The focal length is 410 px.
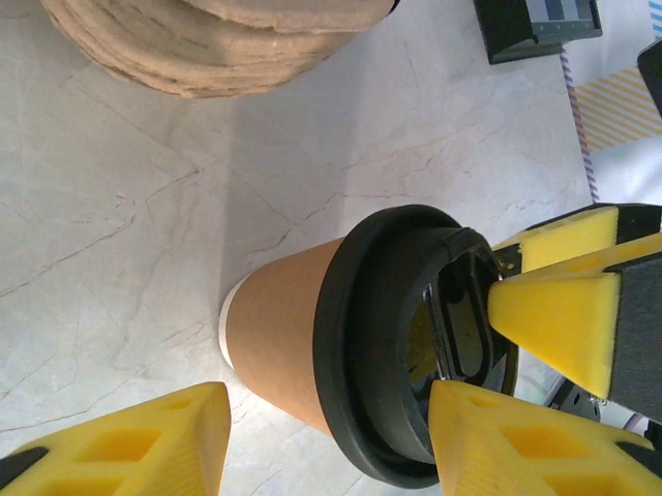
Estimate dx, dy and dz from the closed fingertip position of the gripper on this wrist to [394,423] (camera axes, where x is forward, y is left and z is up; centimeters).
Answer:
(1.0, -1.7, -0.9)

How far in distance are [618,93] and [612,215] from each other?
1.468 feet

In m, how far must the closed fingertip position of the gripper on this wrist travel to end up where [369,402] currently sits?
0.017

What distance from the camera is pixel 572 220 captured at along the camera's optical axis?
0.177 m

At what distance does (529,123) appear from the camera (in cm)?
40.4

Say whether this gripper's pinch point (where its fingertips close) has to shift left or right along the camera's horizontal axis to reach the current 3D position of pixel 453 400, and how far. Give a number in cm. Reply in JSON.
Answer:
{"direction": "right", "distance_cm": 2.4}

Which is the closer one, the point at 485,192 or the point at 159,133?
the point at 159,133

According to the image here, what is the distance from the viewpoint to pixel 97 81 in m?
0.161

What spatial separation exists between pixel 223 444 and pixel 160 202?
0.378ft

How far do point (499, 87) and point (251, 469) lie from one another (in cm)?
36.8

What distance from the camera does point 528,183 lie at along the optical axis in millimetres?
392

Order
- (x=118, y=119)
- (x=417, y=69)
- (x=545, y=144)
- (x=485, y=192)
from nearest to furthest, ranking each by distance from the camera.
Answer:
(x=118, y=119) → (x=417, y=69) → (x=485, y=192) → (x=545, y=144)

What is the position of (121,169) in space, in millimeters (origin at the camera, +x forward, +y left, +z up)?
(164, 83, 32)

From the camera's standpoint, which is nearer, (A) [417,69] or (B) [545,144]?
(A) [417,69]

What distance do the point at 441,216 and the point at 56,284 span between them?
0.457 ft

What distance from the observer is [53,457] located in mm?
61

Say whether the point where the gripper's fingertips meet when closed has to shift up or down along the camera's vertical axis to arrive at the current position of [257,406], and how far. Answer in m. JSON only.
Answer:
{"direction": "down", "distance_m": 0.040}

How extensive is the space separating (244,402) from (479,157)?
26.9 cm

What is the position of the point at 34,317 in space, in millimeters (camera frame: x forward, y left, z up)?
(142, 103, -24)

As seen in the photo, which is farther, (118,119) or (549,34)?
(549,34)

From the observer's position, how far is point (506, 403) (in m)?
0.076

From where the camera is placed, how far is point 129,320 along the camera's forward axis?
6.36 inches

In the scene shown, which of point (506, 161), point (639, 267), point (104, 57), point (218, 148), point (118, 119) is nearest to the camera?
point (639, 267)

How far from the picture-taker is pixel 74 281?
151 millimetres

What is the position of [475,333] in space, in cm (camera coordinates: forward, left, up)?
(12.8, -4.7, -2.6)

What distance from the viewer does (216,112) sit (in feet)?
0.632
